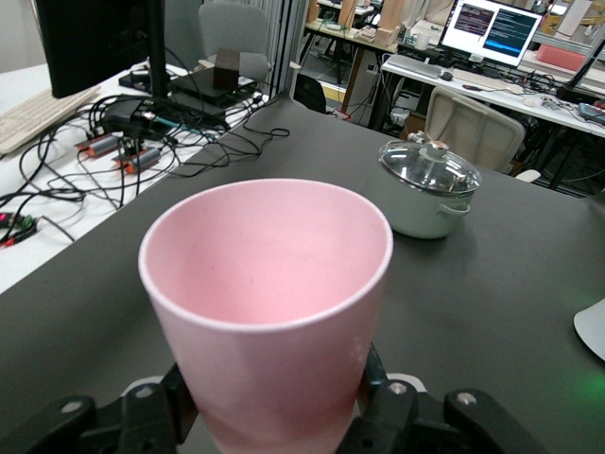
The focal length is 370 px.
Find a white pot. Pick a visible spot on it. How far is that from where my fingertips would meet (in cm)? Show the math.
Where the fingertips would meet: at (282, 369), depth ≈ 16.4 cm
White pot: at (423, 196), depth ≈ 76.3 cm
Ahead = object depth - fingertip depth = 76.3 - 16.4 = 59.9 cm
Right of the fingertips ≈ 25.6 cm
Down from the fingertips ≈ -13.5 cm
Distance = √(ahead² + right² + down²) = √(59.9² + 25.6² + (-13.5)²) = 66.5 cm
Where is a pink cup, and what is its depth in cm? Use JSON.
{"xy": [263, 271], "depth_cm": 14.8}
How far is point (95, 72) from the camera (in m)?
0.82
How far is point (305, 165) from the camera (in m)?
1.02
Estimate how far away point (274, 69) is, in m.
1.31
